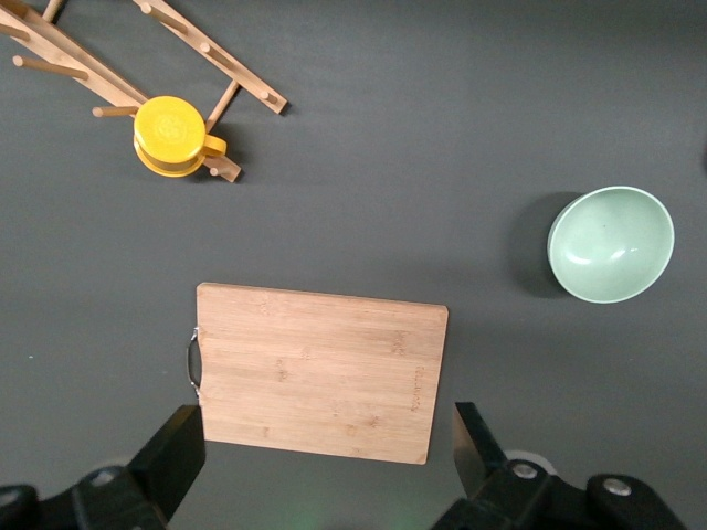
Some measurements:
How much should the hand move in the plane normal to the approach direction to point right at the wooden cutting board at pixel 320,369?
left: 3.9 cm / down: 10.8 cm

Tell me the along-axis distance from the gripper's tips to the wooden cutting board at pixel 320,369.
40.6 cm

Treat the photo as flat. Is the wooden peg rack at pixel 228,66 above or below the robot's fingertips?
above

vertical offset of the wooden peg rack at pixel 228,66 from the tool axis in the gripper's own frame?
up: 25.6 cm

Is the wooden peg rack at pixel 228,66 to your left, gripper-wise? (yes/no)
yes

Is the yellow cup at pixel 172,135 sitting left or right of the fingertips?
left

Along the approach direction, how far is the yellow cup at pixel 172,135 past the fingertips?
27.7 cm

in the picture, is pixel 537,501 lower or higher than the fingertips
lower

